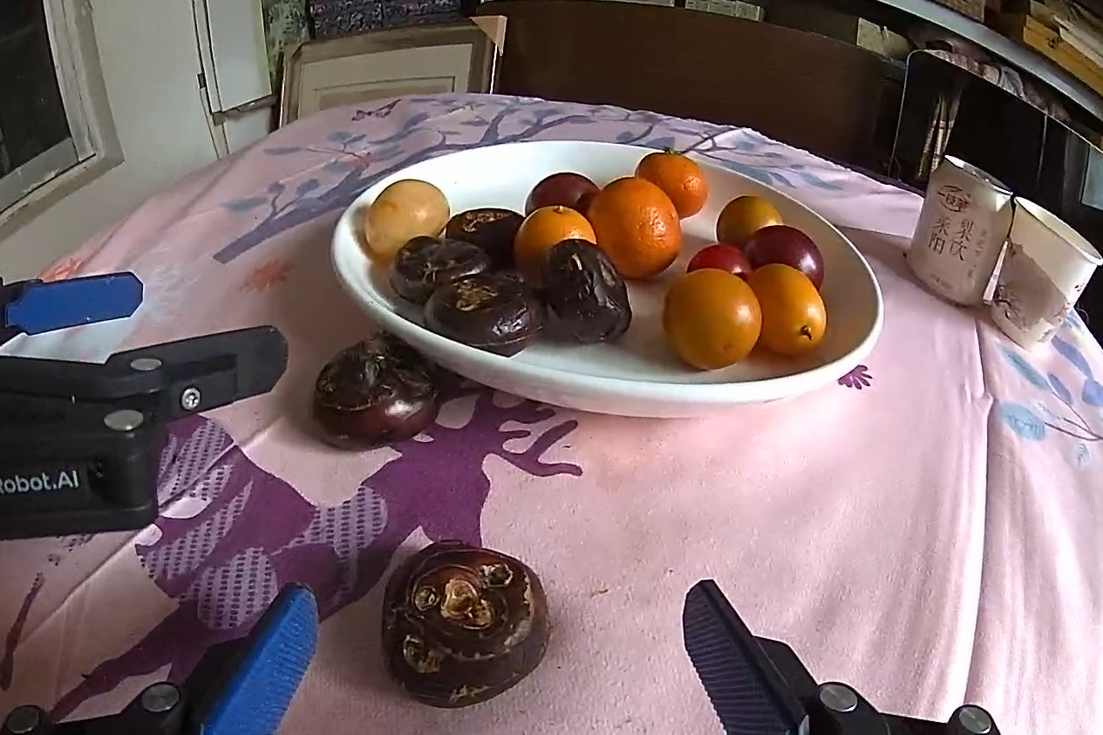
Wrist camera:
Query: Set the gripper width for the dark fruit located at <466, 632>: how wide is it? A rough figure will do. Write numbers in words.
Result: Four centimetres
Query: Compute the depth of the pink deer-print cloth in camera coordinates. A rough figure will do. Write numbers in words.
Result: Fourteen centimetres
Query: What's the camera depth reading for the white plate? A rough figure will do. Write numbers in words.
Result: Thirty centimetres
